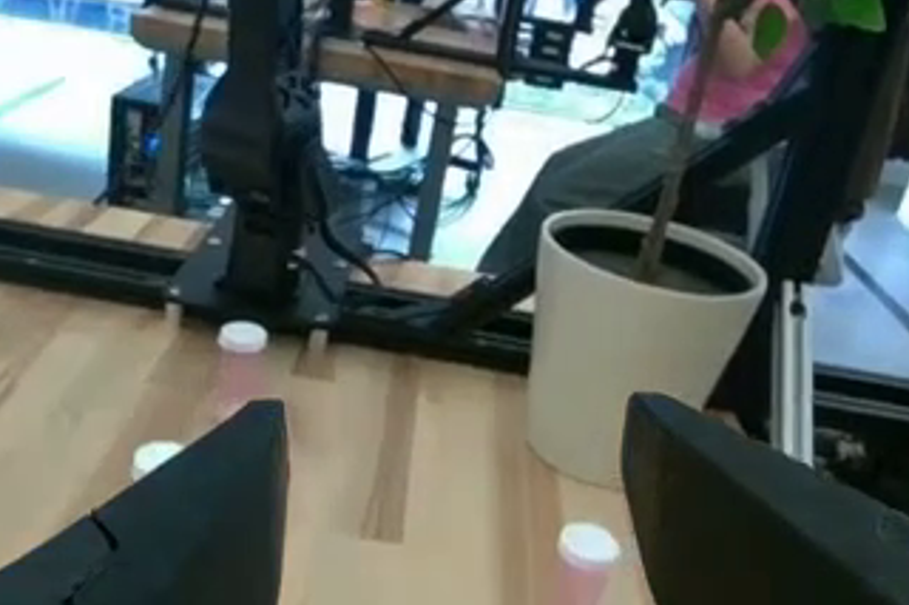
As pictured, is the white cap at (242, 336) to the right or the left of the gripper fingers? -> left
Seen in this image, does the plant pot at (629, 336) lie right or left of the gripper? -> right
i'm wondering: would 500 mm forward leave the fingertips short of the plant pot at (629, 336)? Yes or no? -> no
